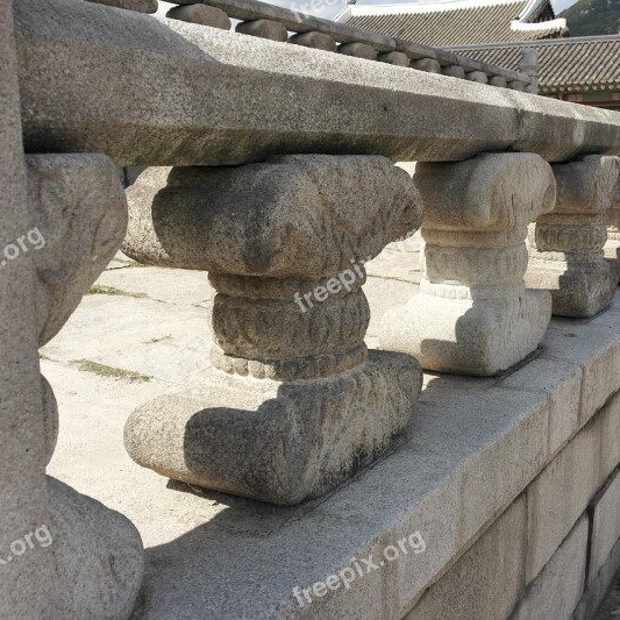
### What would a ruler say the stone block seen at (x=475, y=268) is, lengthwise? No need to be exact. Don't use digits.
forty-four centimetres

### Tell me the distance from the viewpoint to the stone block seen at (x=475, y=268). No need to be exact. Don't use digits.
two hundred thirty-four centimetres

